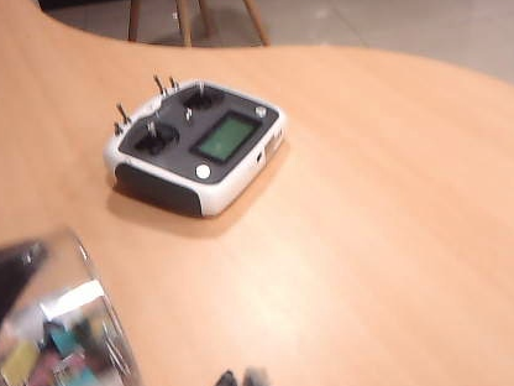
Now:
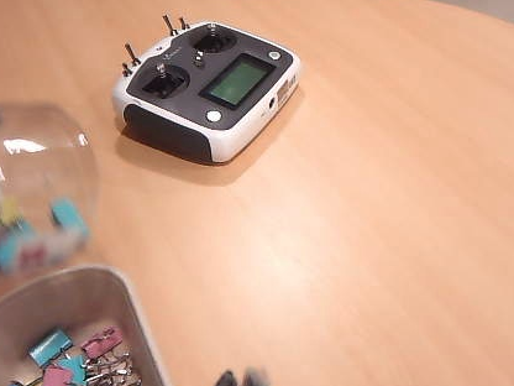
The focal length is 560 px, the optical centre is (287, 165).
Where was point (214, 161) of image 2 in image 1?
[204, 215]
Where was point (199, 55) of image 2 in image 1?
[188, 112]
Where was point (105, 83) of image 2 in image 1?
[97, 141]
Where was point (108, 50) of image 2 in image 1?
[99, 109]
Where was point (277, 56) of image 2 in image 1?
[263, 112]
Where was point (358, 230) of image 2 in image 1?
[346, 280]
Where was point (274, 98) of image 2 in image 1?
[262, 152]
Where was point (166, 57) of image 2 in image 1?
[156, 116]
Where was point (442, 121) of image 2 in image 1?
[424, 171]
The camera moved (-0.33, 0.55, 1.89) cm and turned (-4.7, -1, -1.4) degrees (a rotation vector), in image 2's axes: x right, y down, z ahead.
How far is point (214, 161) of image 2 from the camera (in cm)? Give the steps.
Match in image 1: (204, 215)
Lens distortion: small
Corrected for the turn = (204, 215) rotated by (4.7, 1, 1.4) degrees = (214, 167)
Parallax in y = 167 - 161 = 6 px, too small to triangulate
Estimated depth ~ 55.0 cm
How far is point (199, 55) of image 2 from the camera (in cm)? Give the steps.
Match in image 1: (188, 112)
Lens distortion: small
Corrected for the turn = (188, 112) rotated by (4.7, 1, 1.4) degrees = (199, 63)
Parallax in y = 63 - 55 = 8 px, too small to triangulate
Estimated depth ~ 60.6 cm
